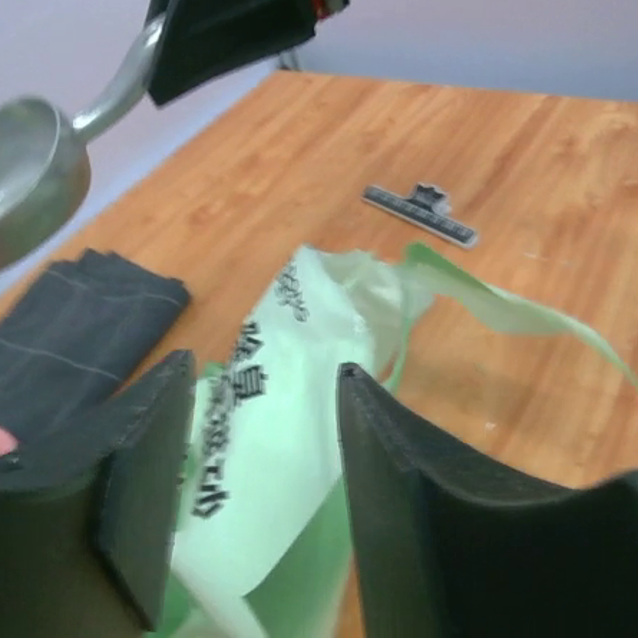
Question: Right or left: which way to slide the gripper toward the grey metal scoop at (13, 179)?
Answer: Left.

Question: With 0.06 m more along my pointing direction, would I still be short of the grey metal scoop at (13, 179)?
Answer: Yes.

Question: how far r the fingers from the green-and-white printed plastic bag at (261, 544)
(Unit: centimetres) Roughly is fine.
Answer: Approx. 13 cm.

